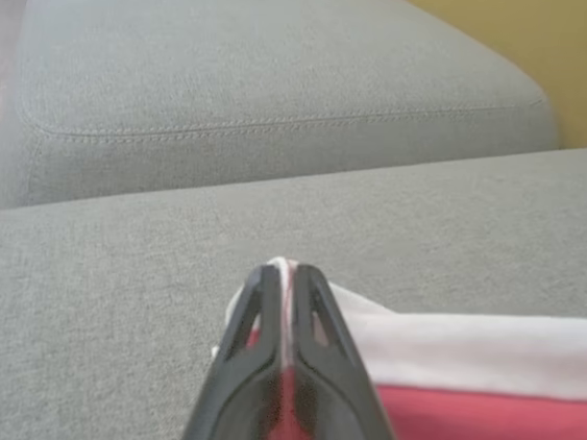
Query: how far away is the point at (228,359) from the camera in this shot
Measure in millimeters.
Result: About 81 mm from the camera.
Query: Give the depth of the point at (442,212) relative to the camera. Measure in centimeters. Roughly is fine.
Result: Maybe 26 cm.
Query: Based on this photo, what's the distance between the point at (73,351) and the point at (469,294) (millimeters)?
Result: The distance is about 148 mm.
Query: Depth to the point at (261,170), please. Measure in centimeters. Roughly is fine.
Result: It's 43 cm away.
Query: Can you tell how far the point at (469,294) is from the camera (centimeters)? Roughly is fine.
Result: 20 cm from the camera.
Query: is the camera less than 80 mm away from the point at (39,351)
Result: no
